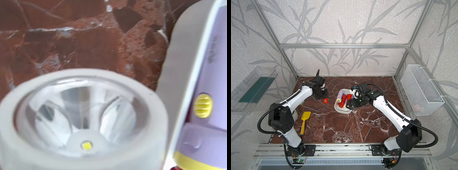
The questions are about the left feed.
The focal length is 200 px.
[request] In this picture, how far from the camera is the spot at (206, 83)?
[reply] Around 16.6 cm.
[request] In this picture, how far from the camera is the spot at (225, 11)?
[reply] Around 16.7 cm.
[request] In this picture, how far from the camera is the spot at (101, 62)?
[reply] Around 21.3 cm.
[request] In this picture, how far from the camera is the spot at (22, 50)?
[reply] Around 18.4 cm.
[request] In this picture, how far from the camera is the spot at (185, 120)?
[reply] Around 17.8 cm.
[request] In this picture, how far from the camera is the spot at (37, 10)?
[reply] Around 18.5 cm.
